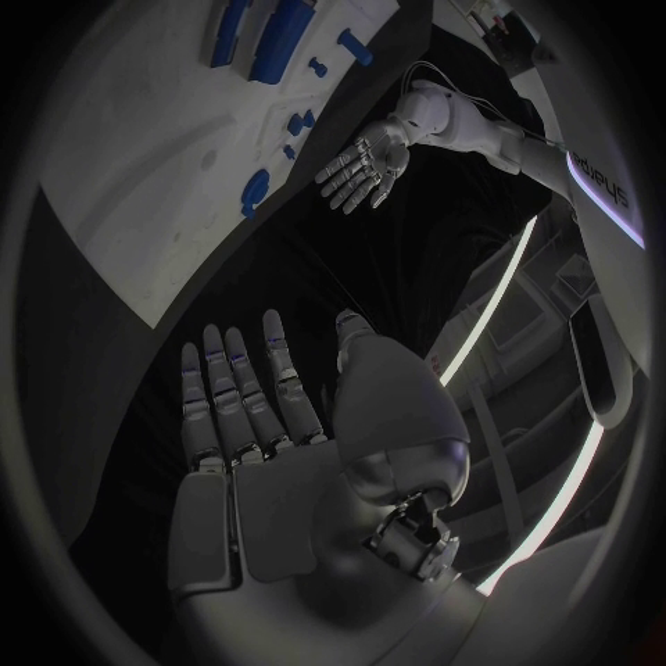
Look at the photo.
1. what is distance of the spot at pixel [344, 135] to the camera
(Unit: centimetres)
38.6
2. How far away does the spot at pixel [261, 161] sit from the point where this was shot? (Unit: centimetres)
18.2
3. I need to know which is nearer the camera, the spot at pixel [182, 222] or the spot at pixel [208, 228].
spot at pixel [182, 222]
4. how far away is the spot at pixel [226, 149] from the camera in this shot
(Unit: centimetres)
11.9
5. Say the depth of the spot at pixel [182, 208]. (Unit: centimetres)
11.3
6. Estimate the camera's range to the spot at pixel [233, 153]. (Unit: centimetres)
13.0
